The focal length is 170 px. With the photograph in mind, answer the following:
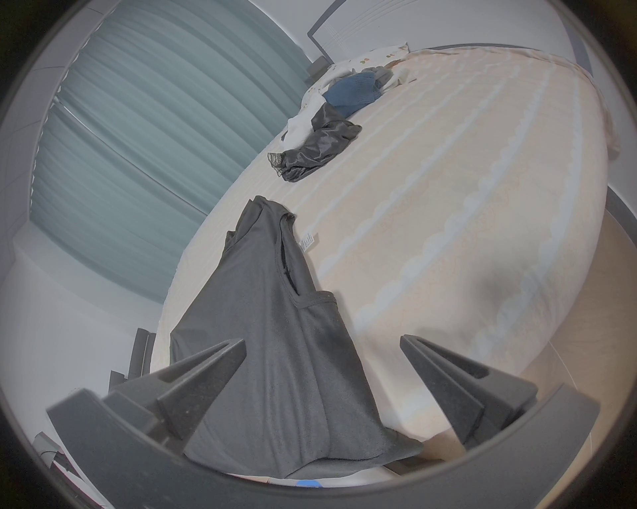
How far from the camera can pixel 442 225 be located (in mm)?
132

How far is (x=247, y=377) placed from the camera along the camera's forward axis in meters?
0.182

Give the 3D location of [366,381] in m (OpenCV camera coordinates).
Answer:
(0.037, 0.097, 0.111)

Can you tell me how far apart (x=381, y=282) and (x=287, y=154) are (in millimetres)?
348

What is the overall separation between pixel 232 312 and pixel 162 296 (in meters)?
2.633

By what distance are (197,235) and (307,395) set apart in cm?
137.0

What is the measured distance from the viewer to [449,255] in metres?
0.118

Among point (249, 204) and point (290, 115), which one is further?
point (290, 115)

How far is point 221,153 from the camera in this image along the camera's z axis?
1256 millimetres

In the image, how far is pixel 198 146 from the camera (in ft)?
3.738

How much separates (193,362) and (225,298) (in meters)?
0.290

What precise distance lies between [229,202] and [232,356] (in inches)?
36.33

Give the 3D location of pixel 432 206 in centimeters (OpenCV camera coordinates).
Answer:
(11.2, -4.7, 14.6)

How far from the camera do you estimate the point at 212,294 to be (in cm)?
36.7

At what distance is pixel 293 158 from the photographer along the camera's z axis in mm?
342

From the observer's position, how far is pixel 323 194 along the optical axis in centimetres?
27.2

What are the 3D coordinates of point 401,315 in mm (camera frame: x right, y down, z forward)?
(66, 48, 123)

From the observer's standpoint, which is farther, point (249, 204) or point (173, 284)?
point (173, 284)

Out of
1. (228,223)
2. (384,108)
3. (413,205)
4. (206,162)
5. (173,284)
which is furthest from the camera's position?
(206,162)

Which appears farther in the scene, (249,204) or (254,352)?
(249,204)

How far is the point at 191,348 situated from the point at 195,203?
159.5cm

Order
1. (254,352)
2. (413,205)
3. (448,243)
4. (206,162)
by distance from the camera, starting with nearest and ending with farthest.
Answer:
(448,243)
(413,205)
(254,352)
(206,162)

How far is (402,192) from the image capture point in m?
0.176
